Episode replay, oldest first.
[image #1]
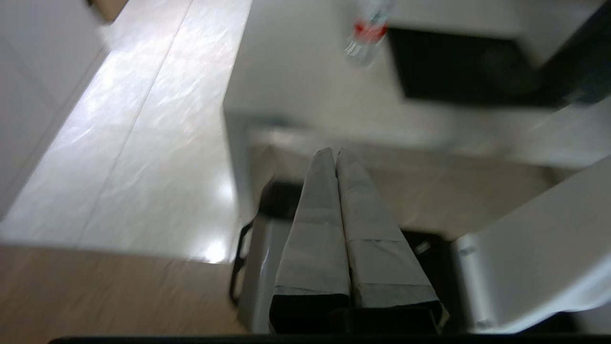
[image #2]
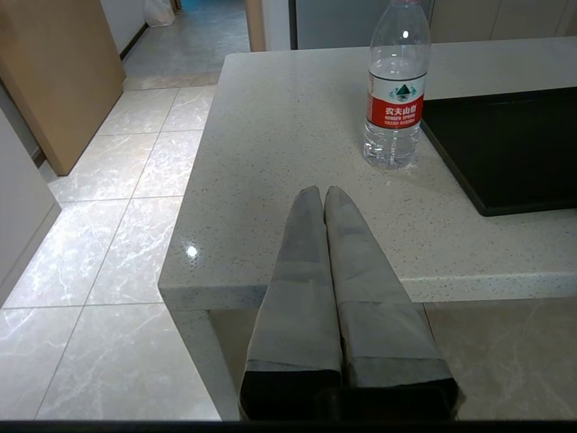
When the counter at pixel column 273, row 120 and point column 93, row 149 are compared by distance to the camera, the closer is the counter at pixel column 273, row 120.
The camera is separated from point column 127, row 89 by 2.9 m.
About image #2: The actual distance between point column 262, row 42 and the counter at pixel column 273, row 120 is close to 1.8 m.
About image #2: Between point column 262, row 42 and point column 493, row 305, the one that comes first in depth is point column 493, row 305.
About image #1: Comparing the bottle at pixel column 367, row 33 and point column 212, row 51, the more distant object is point column 212, row 51.
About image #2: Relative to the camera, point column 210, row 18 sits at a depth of 4.1 m.
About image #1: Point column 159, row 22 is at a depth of 2.0 m.
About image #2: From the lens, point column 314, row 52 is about 0.8 m away.
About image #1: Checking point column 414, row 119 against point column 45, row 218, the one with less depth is point column 414, row 119.
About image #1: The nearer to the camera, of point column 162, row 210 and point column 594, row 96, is point column 594, row 96.
